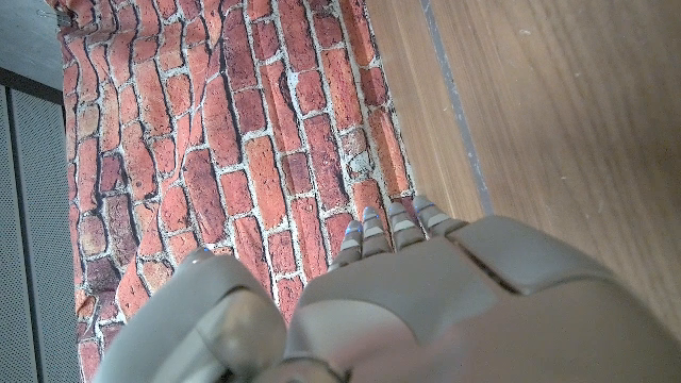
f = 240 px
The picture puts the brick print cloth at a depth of 20 inches.
